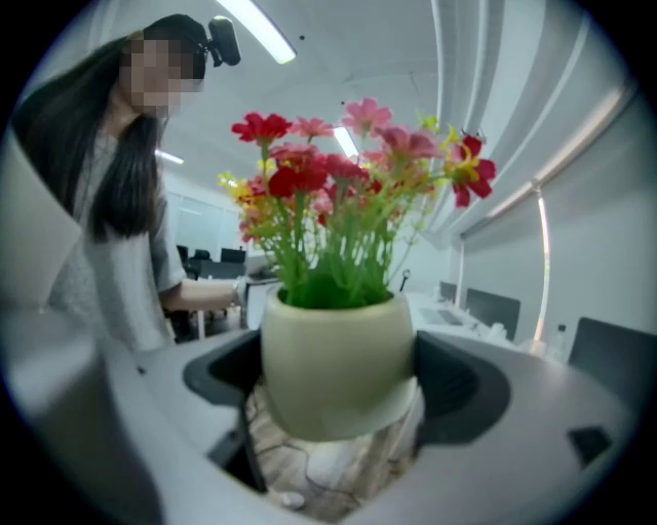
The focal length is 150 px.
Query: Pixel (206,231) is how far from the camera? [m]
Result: 3.578 m.
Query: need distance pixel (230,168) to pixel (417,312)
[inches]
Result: About 189.9 in apart.
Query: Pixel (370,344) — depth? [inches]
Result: Somewhere near 2.6 in.
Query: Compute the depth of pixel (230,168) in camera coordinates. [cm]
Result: 324.1 cm.
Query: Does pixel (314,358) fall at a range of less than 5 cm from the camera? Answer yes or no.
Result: No
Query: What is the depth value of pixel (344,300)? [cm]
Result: Pixel (344,300) sits about 9.2 cm away.
